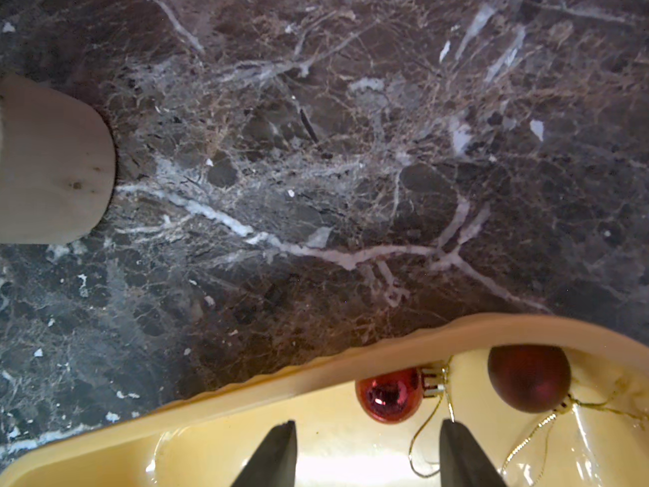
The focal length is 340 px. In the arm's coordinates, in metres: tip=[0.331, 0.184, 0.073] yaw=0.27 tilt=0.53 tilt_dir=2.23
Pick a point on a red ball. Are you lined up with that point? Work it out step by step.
Red ball: at (529, 371)
Where the gripper would land: (384, 395)
Error right in the picture ~ 0.050 m
Error up in the picture ~ 0.013 m
Picture right, in the arm's axes = (cos(yaw), sin(yaw)) = (cos(0.27), sin(0.27)) = (0.964, 0.267)
Picture up, in the arm's axes = (-sin(yaw), cos(yaw)) = (-0.267, 0.964)
Move = error right * picture right + error up * picture up = 0.050 * (0.964, 0.267) + 0.013 * (-0.267, 0.964) = (0.045, 0.026) m
Goal = tip + move = (0.331, 0.184) + (0.045, 0.026) = (0.376, 0.210) m
Distance to move = sqrt(0.045**2 + 0.026**2) = 0.052 m
Lined up (within 0.02 m)? 0.052 >= 0.02, so no
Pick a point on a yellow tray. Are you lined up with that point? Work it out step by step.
Yellow tray: at (192, 452)
Where the gripper would land: (384, 395)
Error right in the picture ~ -0.099 m
Error up in the picture ~ -0.042 m
Picture right, in the arm's axes = (cos(yaw), sin(yaw)) = (cos(0.27), sin(0.27)) = (0.964, 0.267)
Picture up, in the arm's axes = (-sin(yaw), cos(yaw)) = (-0.267, 0.964)
Move = error right * picture right + error up * picture up = -0.099 * (0.964, 0.267) + (-0.042) * (-0.267, 0.964) = (-0.084, -0.067) m
Goal = tip + move = (0.331, 0.184) + (-0.084, -0.067) = (0.247, 0.117) m
Distance to move = sqrt((-0.084)**2 + (-0.067)**2) = 0.107 m
Lined up (within 0.02 m)? 0.107 >= 0.02, so no
